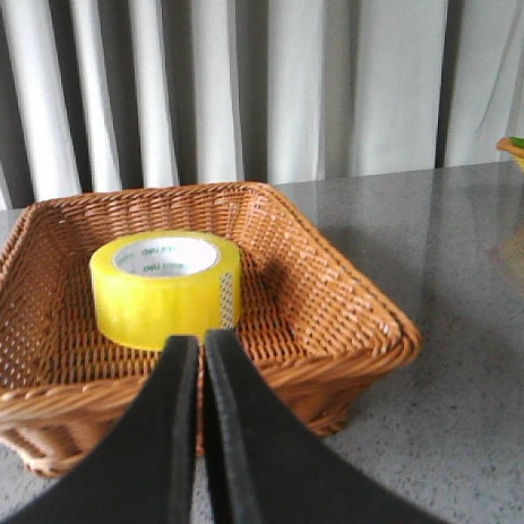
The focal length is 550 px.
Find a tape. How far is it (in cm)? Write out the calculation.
Position in the image: (162, 285)
Edge pixels: (94, 298), (240, 280)
Span in the image = √((240 − 94)² + (298 − 280)²) = 147 px
Actual span ≈ 10.5 cm
Distance from the camera = focal length × actual span ÷ span in the image = 550 × 10.5 ÷ 147 = 39.3 cm
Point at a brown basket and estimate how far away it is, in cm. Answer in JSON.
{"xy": [26, 370], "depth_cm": 34.7}
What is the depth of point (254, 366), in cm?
9.3
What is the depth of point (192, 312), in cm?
37.6
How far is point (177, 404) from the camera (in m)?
0.083
